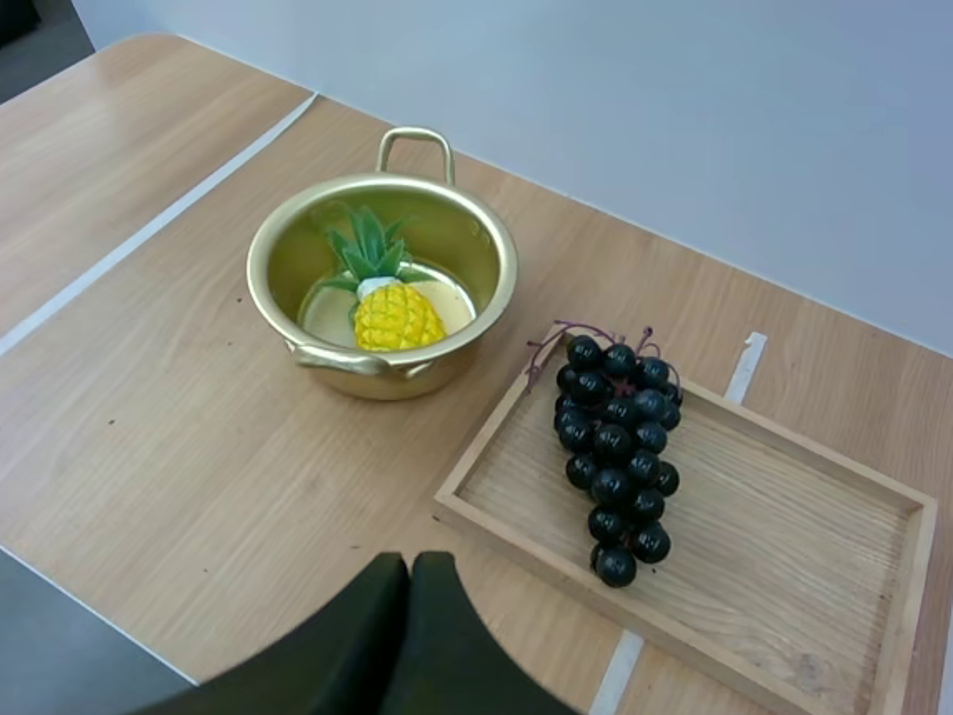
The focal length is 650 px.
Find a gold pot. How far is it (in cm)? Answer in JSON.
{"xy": [457, 240], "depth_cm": 45.6}
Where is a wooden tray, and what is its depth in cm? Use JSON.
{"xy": [787, 590], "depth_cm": 36.4}
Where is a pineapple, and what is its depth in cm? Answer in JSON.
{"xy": [394, 317], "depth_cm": 39.1}
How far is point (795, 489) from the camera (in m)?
0.400
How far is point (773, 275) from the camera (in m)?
0.507
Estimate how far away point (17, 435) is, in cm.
39.4
